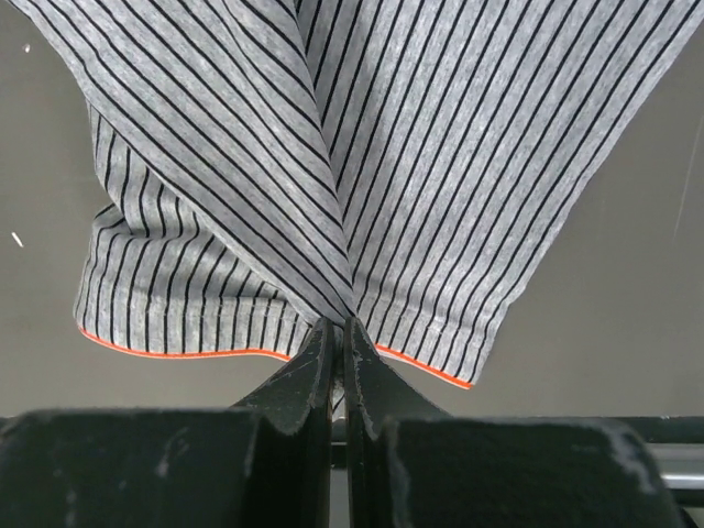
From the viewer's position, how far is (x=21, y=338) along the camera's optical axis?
0.243 metres

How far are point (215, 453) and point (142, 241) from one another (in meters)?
0.153

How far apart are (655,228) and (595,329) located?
0.050 metres

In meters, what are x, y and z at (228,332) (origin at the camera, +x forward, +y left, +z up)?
(0.177, 0.051, -0.027)

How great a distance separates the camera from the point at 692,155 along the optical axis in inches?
5.96

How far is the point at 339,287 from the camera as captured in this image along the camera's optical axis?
0.524 ft

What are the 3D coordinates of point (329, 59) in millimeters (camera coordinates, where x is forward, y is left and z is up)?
(148, 8, 72)

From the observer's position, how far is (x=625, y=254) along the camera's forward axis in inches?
6.75

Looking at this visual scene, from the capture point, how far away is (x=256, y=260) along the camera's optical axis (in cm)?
16.1

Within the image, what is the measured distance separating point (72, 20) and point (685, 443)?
1.055 ft

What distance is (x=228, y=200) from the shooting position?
15.5cm

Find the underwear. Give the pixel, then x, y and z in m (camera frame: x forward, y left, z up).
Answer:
(440, 165), at (0.161, -0.033, 0.038)

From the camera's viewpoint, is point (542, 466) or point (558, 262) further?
point (558, 262)

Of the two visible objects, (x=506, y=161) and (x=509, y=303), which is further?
(x=509, y=303)

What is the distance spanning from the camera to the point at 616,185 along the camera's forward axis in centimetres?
15.9

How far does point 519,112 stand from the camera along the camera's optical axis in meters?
0.148

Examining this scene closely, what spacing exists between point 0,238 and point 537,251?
252 millimetres

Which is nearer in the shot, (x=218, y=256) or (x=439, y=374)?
(x=218, y=256)
